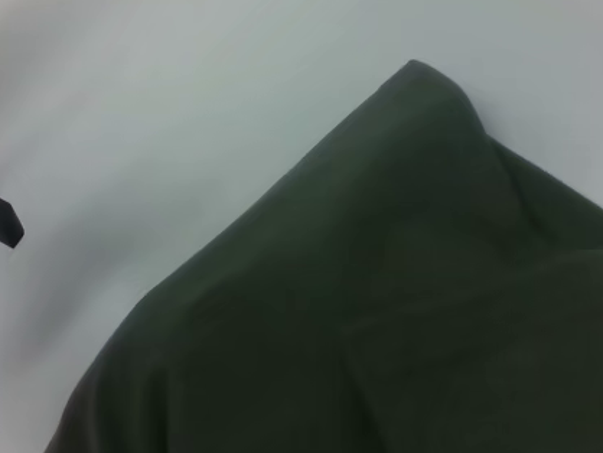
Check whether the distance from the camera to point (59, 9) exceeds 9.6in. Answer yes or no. yes
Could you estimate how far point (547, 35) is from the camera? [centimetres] 39.1cm
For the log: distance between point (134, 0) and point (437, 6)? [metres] 0.162m
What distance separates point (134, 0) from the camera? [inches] 18.3in
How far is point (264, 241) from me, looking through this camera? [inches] 13.5in
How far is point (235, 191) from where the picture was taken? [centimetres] 40.0cm
